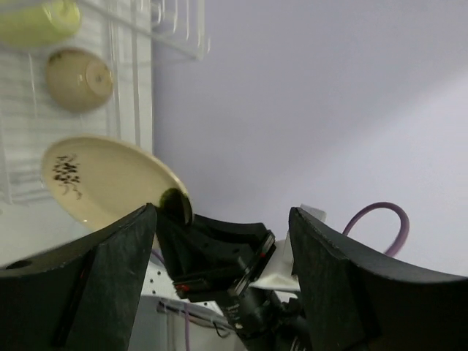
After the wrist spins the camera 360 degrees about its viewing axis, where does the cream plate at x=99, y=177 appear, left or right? left
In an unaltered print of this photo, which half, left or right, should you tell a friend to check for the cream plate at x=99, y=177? left
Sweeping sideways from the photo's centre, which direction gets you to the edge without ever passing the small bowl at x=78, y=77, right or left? right
